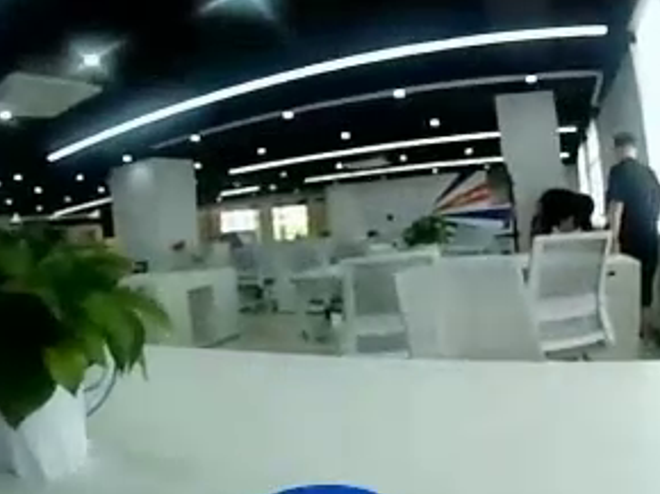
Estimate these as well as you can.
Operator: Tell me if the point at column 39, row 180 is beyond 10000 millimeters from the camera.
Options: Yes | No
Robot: No
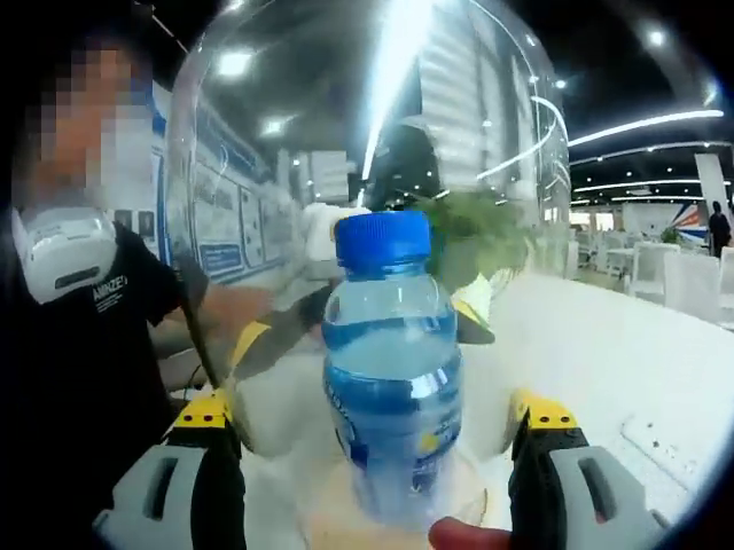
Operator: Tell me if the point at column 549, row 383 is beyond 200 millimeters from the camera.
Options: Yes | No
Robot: Yes
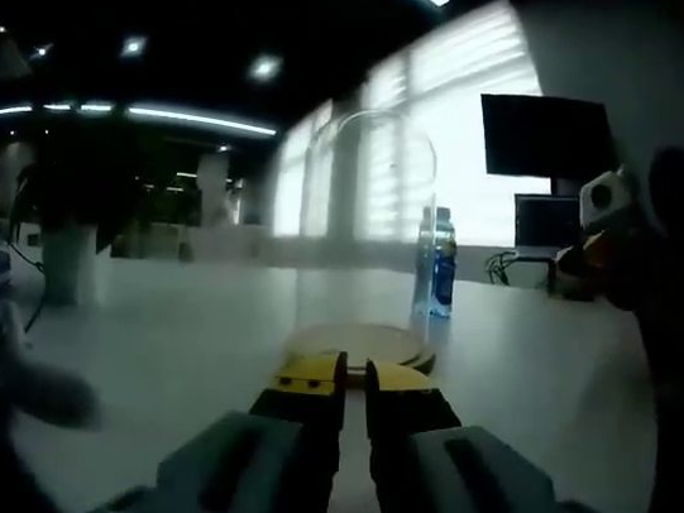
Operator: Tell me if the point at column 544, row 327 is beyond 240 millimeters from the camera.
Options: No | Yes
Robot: Yes
